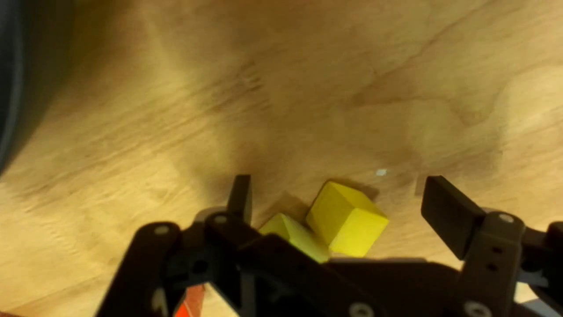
From the viewpoint of this photo, the bright yellow block seen at [347, 220] is 15.0cm away.
From the viewpoint of this photo, point [124, 215] is 16.7cm away.
From the viewpoint of this photo, point [173, 31] is 12.4cm away.
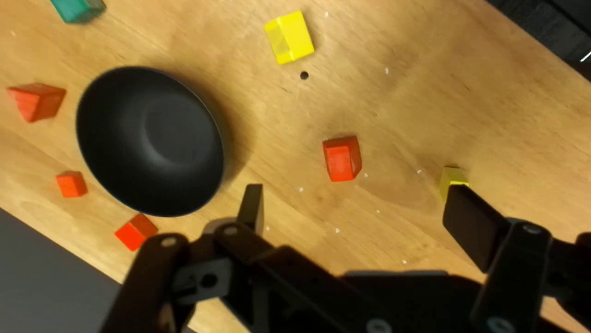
From the viewpoint of this photo, the small orange-red cube seen at [71, 184] is 46.4cm away.
From the viewpoint of this photo, the faceted red block seen at [341, 160] is 35.6cm away.
From the viewpoint of this photo, point [144, 290] is 8.6cm away.
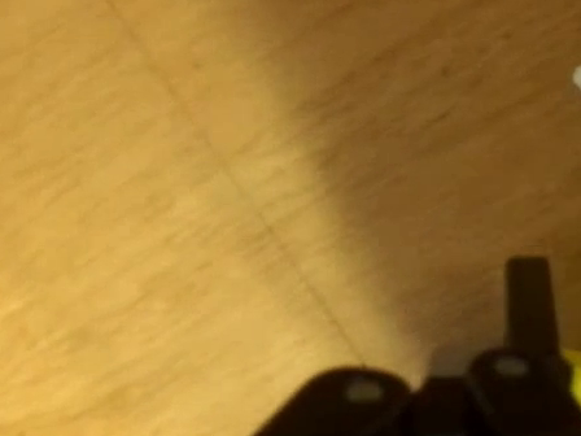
From the viewpoint of this photo, point [459, 188] is 17.0cm away.
From the viewpoint of this photo, point [560, 190] is 16.4cm away.
From the viewpoint of this photo, point [153, 134] is 18.6cm away.
